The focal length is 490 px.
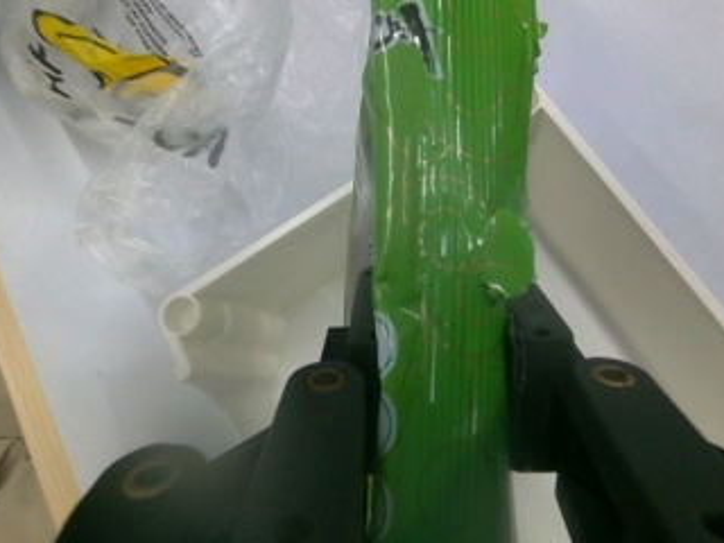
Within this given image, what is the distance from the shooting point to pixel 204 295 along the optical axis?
0.727 ft

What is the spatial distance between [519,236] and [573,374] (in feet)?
0.08

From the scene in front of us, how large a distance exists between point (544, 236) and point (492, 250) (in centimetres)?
20.1

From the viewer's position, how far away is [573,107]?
28.5 centimetres

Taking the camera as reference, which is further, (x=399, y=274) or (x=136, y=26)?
(x=136, y=26)

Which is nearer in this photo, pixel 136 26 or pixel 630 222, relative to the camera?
pixel 630 222

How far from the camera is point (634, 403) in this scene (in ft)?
0.21

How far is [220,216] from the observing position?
0.853 feet

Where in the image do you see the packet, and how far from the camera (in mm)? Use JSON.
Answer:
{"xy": [449, 213], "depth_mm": 80}

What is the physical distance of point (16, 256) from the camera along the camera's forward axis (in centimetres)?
33.9

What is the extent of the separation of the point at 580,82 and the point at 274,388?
0.833 feet

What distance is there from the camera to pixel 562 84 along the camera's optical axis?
0.29m

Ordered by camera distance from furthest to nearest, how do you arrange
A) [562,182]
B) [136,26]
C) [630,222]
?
[136,26], [562,182], [630,222]

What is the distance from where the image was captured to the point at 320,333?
282mm

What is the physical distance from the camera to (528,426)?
0.252 ft

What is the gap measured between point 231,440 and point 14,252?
19.9 cm

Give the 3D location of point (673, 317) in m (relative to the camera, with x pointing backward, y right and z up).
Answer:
(-0.202, 0.134, -0.020)

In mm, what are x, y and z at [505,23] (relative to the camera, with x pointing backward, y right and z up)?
(-84, 25, 43)
